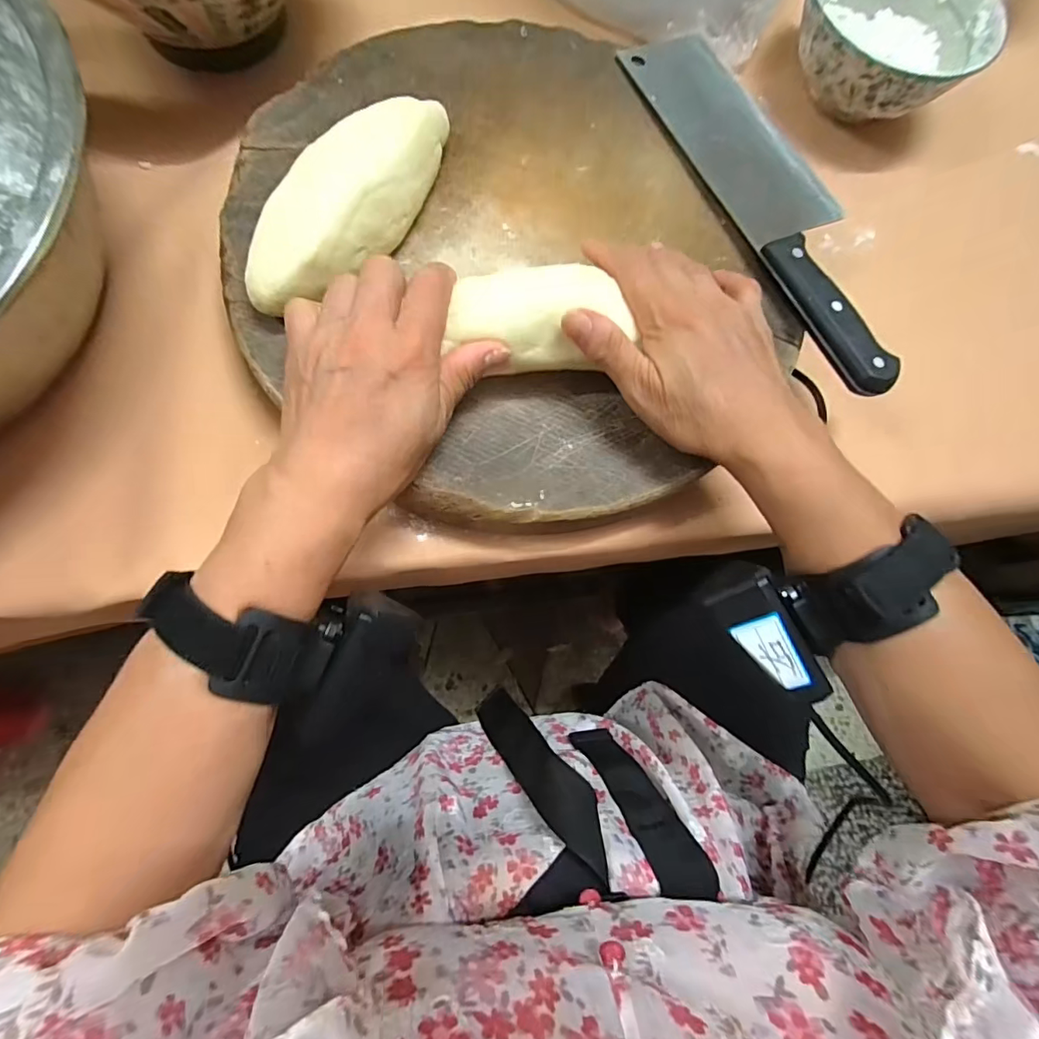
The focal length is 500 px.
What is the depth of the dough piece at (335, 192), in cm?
28.2
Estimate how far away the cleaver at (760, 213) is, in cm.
32.4
